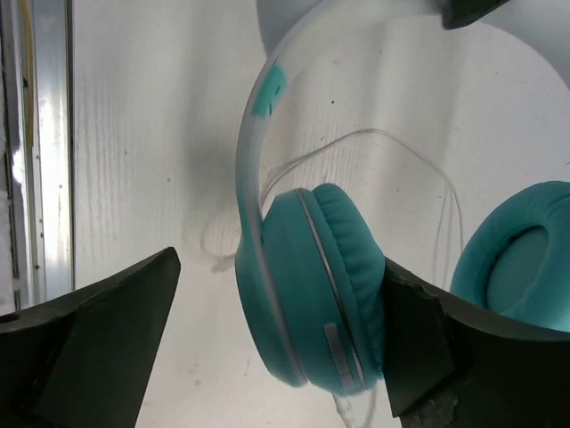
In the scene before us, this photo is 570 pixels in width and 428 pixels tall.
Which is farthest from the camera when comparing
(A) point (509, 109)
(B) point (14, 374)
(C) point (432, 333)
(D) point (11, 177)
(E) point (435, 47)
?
(A) point (509, 109)

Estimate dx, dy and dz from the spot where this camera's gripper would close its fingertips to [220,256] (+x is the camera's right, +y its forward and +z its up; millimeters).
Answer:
(-53, 170, -17)

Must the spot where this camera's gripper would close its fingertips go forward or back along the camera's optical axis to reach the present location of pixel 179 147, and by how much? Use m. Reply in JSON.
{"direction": "forward", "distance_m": 0.136}

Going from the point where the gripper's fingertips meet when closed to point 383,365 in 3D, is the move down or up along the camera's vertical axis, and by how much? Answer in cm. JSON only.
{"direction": "down", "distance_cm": 3.4}

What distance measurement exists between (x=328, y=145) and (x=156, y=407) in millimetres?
302

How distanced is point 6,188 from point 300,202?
0.248m

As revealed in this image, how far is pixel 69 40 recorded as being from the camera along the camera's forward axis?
0.250 metres

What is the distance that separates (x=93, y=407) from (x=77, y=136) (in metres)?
0.234

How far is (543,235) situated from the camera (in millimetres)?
161

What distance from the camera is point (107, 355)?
0.299 feet

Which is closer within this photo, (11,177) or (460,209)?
(11,177)

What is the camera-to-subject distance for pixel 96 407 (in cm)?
8.7

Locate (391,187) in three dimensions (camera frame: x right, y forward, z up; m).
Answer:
(0.107, 0.353, 0.032)

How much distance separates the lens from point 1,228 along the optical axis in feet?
0.854

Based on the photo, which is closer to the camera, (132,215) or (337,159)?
(132,215)

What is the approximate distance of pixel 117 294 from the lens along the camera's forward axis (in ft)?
0.315

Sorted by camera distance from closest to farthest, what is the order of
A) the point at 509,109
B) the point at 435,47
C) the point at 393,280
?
the point at 393,280, the point at 435,47, the point at 509,109

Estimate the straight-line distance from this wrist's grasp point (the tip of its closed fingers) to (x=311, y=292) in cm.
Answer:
3.6

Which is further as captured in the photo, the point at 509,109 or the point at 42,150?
the point at 509,109

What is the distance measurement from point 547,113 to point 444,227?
0.568 feet

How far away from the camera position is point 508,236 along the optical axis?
17.7cm

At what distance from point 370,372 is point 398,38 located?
0.301 metres

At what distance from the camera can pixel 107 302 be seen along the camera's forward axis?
0.091m

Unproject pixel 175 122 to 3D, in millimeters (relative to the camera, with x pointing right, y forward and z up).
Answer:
(-88, 279, 78)

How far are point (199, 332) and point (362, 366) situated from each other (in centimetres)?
24.7

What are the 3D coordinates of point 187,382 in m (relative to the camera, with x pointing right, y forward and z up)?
(-0.097, 0.343, -0.161)

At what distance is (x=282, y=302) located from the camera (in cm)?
12.2
